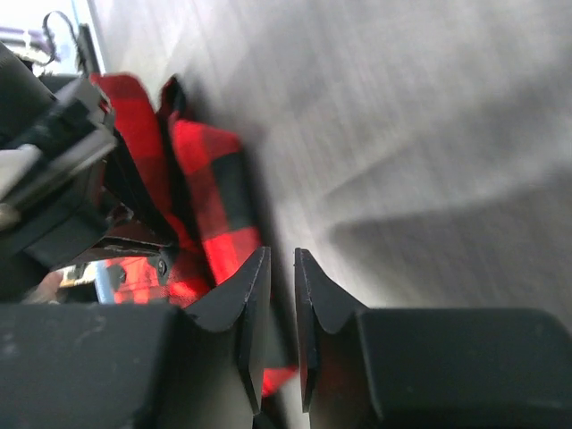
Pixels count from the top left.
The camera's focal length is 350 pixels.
(1) Compute the depth difference, the lifted shirt @ (210, 179) minus pixel (244, 367). (in m)
Solution: approximately 0.12m
(2) Tell me the distance from the viewpoint to pixel (500, 109). (in m)
Solution: approximately 0.10m
(3) Which is further into the scene, pixel (152, 134) or pixel (494, 118)?
Solution: pixel (152, 134)
